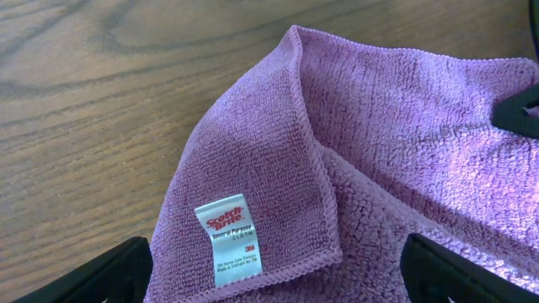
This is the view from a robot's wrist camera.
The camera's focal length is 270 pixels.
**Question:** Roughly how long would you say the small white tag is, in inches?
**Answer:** around 1.3 inches

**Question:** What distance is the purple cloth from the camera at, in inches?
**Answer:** around 6.3 inches

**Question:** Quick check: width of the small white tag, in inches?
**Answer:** around 0.7 inches

